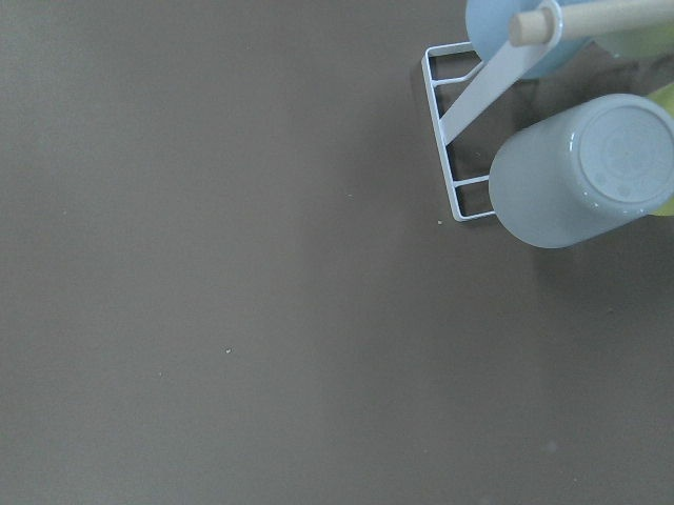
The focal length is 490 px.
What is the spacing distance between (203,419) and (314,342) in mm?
97

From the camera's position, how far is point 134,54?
14.48 inches

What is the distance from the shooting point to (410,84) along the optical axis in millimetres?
378

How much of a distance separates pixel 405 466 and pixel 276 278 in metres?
0.169

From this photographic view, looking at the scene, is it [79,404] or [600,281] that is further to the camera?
[600,281]

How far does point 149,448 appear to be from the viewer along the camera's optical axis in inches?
13.90

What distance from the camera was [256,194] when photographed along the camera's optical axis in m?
0.367

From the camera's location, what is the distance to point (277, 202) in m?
0.368

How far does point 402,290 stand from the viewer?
369mm

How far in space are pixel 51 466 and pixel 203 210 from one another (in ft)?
0.700

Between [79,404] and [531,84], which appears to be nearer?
[79,404]

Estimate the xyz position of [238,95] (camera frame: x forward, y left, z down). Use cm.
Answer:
(37.0, 7.5, -12.1)

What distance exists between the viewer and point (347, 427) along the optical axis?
362 millimetres

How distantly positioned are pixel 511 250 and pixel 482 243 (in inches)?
0.89

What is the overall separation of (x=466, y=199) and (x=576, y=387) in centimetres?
16.6

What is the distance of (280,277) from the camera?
365mm

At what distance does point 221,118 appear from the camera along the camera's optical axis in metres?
0.369

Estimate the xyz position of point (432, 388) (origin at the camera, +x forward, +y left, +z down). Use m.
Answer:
(0.367, -0.071, 0.100)

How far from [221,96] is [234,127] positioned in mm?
26

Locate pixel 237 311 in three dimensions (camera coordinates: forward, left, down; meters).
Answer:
(0.362, 0.074, 0.042)
